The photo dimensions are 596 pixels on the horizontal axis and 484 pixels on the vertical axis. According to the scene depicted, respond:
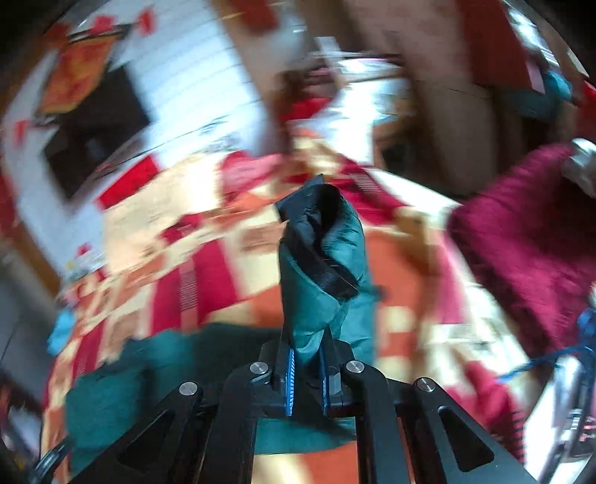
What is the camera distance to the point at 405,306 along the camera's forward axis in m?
0.267

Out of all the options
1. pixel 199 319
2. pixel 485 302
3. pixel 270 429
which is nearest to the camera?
pixel 270 429

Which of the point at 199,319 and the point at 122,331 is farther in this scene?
the point at 122,331

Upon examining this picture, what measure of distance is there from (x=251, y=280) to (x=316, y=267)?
350 millimetres

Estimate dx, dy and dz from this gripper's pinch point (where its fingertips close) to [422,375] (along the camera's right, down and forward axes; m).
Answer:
(0.123, 0.076, 0.059)

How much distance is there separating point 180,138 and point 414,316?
1.272m

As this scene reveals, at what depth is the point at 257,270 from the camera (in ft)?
1.410

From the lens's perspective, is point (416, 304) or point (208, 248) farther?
point (208, 248)

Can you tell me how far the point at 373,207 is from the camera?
45.1cm

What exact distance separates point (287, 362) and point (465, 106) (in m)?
1.113

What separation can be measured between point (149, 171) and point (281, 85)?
849mm

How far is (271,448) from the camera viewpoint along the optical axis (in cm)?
16.7

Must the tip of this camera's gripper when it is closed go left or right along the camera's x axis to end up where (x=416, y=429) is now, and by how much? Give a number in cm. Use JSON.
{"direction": "right", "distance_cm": 3.4}

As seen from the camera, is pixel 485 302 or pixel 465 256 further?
pixel 465 256

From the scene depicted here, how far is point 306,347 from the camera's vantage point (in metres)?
0.088

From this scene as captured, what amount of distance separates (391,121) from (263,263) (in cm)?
79.2

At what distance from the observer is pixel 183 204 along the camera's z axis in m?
0.983

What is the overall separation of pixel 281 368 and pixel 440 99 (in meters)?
1.095

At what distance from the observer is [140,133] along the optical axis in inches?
30.68

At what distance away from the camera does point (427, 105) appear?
0.691 meters

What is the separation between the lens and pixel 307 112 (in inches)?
31.94

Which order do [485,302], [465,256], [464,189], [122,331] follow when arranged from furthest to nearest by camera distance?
[464,189], [122,331], [465,256], [485,302]

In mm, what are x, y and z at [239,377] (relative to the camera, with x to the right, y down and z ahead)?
(-20, 38, 69)

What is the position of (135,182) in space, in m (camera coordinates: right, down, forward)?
(-0.929, -0.462, 0.994)

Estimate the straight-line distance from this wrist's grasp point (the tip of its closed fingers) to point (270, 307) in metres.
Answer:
0.230

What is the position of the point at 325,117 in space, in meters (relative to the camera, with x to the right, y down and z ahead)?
(0.086, -0.511, 0.679)

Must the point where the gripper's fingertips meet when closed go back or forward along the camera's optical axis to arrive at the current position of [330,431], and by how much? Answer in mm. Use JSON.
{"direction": "forward", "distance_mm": 42}
